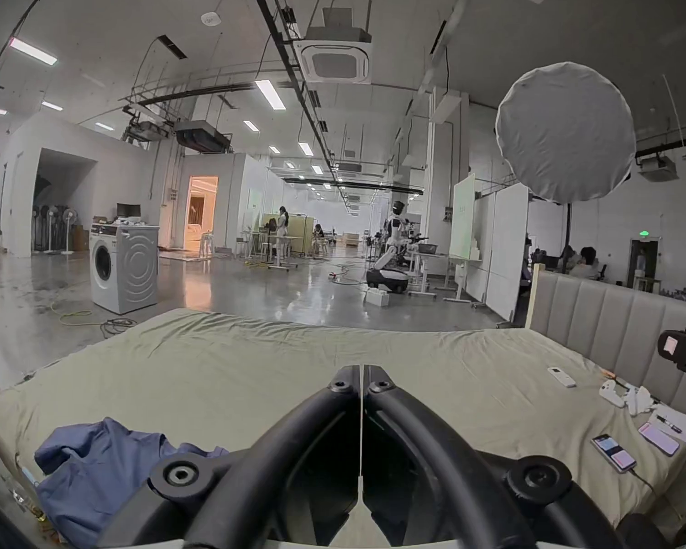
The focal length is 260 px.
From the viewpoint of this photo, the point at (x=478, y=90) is 465.6 cm away.
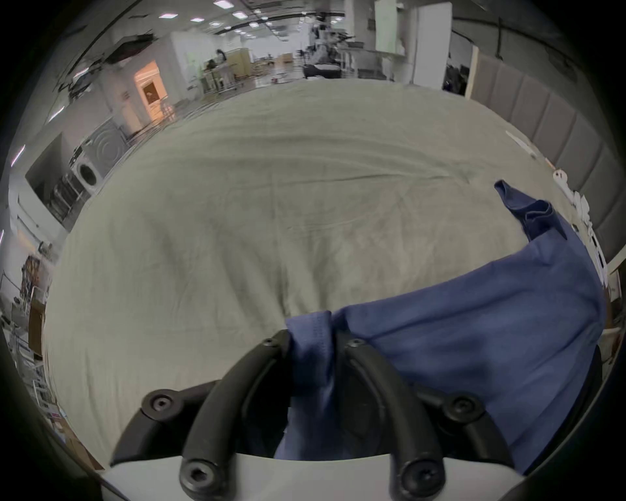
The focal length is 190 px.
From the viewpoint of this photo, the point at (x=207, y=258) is 14.5 cm away.
